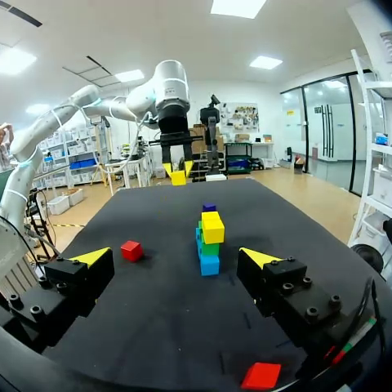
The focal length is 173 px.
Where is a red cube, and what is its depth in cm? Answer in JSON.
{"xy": [132, 249], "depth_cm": 31.8}
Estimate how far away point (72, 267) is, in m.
0.062
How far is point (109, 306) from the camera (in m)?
0.208
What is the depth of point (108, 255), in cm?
9.7
